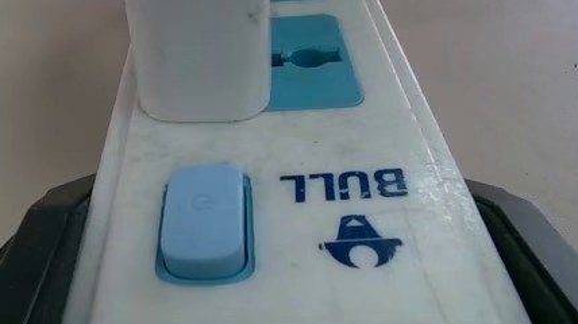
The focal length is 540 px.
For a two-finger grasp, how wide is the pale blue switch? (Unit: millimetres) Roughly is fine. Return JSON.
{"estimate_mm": 12}
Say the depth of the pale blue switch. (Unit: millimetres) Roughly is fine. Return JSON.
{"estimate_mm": 70}
